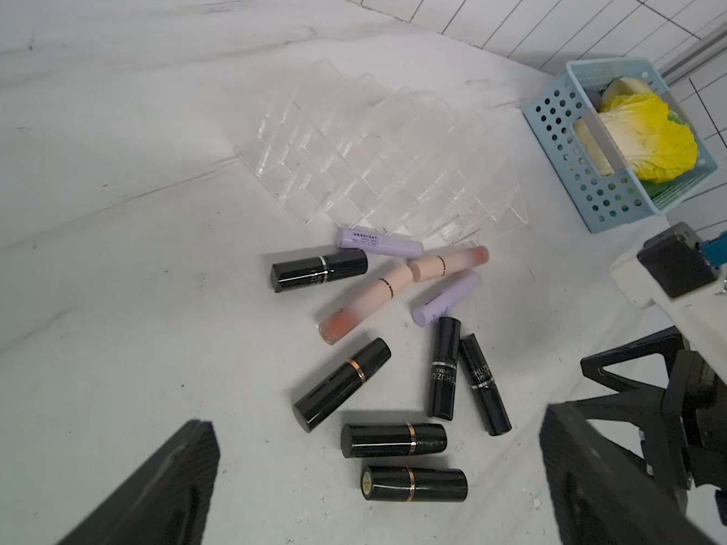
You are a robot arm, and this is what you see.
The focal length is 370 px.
how far from the pale lilac plastic tube seen at <461, 288> are the gripper tips right now
(Unit: cm) Round it. Use a full sentence.
Measured from the fingertips, the pale lilac plastic tube seen at <461, 288> is 27 cm away.
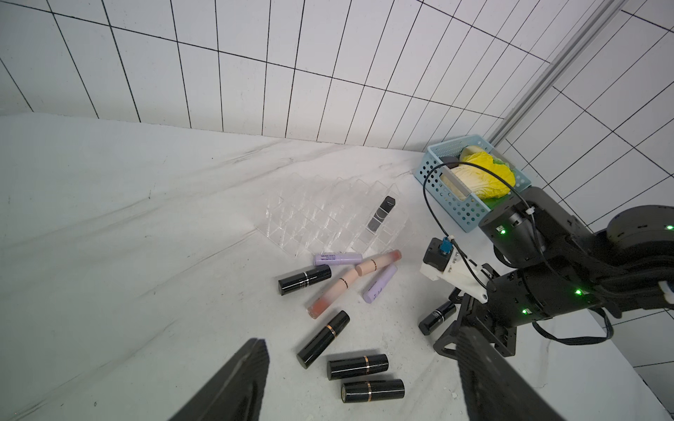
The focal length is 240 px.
how far from the pale lilac plastic tube seen at <391, 268> are the gripper tips right now
(Unit: cm) Round it. Use a full sentence.
Measured from the fingertips, the pale lilac plastic tube seen at <391, 268> is 32 cm away.
